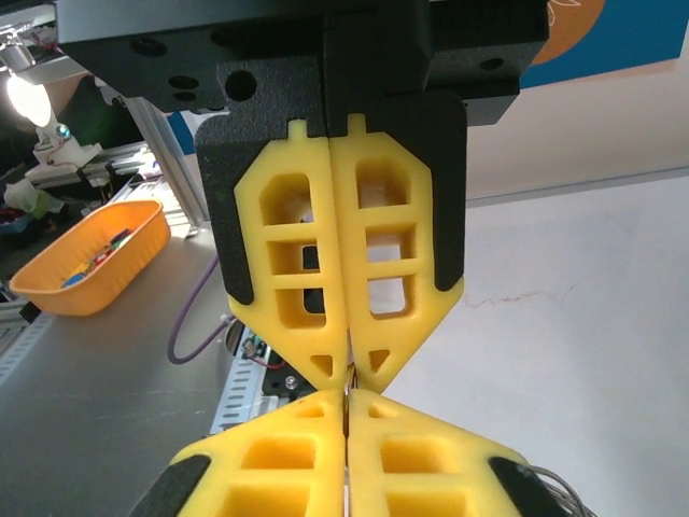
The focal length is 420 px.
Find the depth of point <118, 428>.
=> 46.2 cm
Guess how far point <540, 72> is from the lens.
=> 60.9 cm
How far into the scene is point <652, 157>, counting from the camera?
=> 68.2 cm
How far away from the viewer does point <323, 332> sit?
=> 9.1 cm
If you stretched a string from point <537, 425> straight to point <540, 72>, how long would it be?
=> 49.6 cm
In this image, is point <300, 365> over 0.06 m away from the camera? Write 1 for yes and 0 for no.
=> 1
